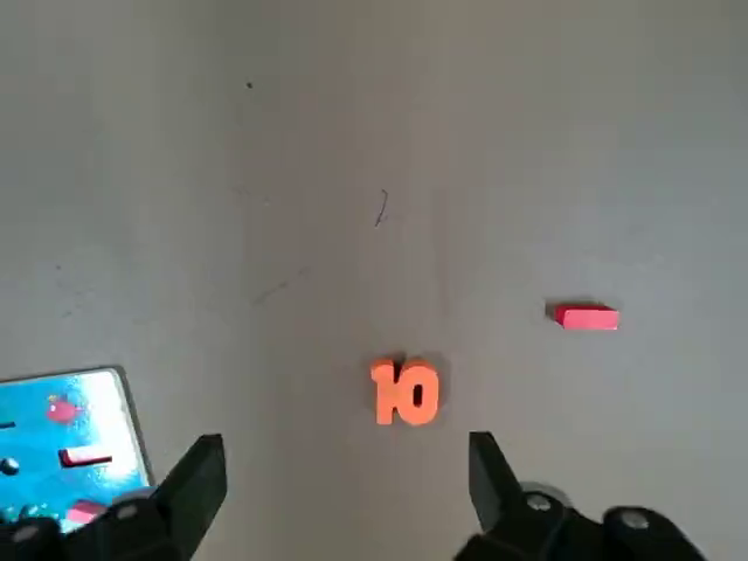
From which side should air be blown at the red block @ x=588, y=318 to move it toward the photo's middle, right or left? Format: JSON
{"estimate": "right"}
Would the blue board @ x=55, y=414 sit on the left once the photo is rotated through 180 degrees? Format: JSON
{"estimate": "no"}
